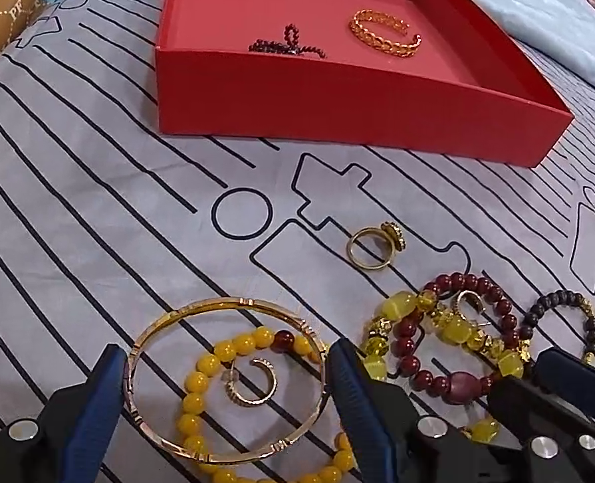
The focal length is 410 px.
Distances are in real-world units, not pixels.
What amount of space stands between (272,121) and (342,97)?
34 millimetres

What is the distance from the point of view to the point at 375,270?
170 mm

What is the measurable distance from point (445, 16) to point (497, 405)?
1.072 feet

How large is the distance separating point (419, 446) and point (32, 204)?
16.6 centimetres

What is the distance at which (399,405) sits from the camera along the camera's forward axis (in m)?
0.089

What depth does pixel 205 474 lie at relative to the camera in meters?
0.114

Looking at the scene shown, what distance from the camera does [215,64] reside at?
0.504ft

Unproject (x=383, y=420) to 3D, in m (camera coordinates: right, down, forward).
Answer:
(0.020, 0.039, 0.083)

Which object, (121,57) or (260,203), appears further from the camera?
(121,57)

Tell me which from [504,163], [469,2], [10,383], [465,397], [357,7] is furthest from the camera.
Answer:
[357,7]

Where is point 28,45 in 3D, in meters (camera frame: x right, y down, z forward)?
(-0.170, -0.132, 0.203)

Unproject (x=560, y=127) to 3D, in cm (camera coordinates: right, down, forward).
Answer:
(16.6, -6.8, 20.9)

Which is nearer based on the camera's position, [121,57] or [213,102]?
[213,102]

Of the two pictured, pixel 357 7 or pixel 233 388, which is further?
pixel 357 7

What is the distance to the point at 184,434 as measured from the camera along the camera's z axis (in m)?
0.117

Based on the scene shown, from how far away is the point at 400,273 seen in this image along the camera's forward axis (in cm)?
17.3

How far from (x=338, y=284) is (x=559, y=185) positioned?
200 mm

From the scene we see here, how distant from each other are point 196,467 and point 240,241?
0.088 m

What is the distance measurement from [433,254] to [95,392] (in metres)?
0.151

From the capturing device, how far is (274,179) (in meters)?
0.183

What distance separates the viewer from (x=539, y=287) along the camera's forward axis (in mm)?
190

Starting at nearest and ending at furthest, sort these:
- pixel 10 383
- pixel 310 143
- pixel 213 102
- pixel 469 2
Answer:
pixel 10 383
pixel 213 102
pixel 310 143
pixel 469 2

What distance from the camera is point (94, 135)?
0.174m
